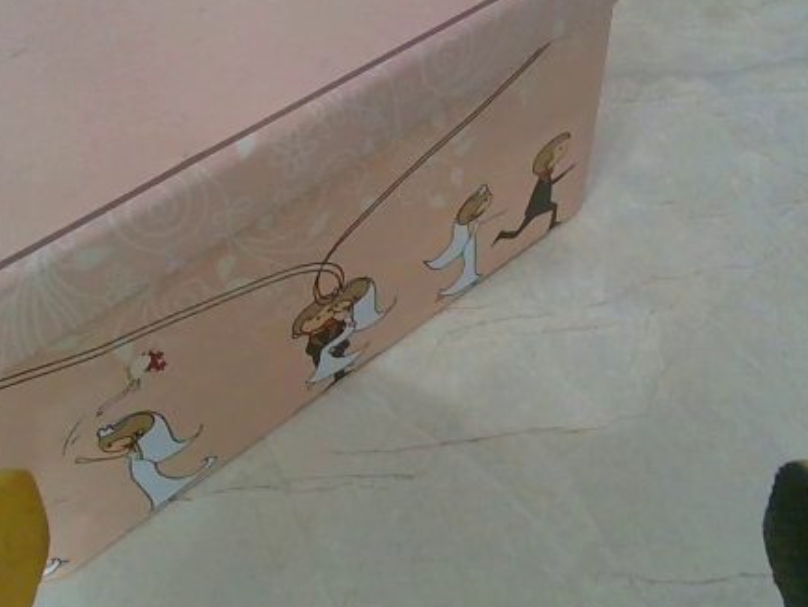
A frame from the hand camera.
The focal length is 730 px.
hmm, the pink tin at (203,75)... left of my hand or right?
Left
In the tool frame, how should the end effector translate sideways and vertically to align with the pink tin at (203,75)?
Left: 3.5 centimetres, then up: 4.1 centimetres
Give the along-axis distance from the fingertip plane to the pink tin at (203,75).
~5.8 centimetres
